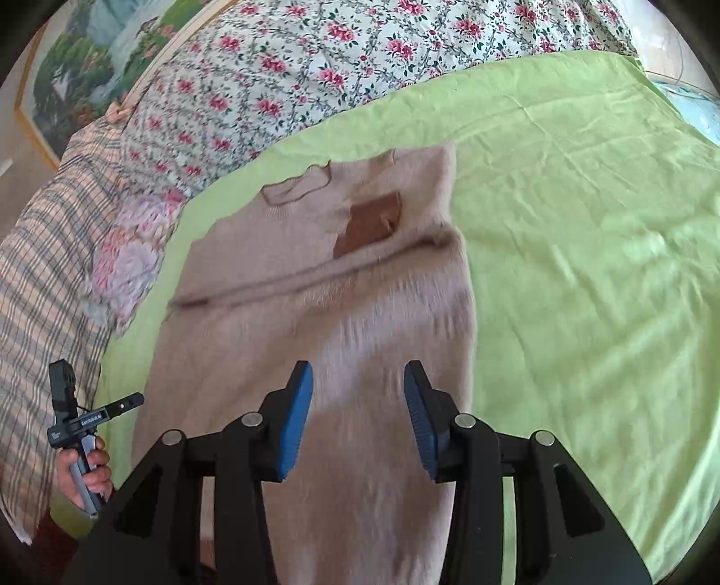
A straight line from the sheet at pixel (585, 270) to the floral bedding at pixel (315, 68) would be 21.8 inches long.
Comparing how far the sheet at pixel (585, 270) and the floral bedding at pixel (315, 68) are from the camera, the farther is the floral bedding.
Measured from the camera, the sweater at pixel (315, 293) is 11.1 inches away.
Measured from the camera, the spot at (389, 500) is 5.3 inches away.
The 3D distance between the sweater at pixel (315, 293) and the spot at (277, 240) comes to 4.7 inches.
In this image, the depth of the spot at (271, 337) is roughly 10.9 inches.
